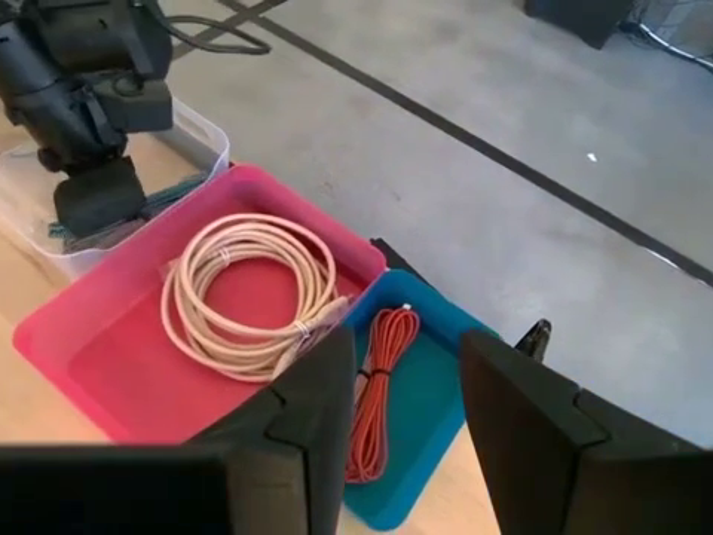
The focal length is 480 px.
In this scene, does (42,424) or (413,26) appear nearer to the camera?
(42,424)

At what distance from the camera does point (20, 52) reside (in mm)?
324

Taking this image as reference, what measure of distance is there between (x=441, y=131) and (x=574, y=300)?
0.827 meters

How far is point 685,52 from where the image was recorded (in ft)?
7.970

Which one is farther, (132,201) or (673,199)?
(673,199)

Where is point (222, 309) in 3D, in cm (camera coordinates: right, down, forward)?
(-12.8, 4.0, 46.1)

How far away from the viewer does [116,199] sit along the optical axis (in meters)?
0.383

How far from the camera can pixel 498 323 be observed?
1473 mm

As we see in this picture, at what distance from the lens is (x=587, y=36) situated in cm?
237.9

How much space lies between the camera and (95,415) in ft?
1.191

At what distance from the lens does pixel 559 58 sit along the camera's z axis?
7.497 ft

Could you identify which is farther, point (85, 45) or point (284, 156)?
point (284, 156)

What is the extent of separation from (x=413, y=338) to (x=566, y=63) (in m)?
2.312

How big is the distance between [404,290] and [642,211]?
68.50 inches

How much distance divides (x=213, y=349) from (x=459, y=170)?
1.552m

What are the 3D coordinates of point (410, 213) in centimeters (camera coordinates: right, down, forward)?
(18.9, -18.8, 166.6)

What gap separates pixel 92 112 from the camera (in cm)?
37.8
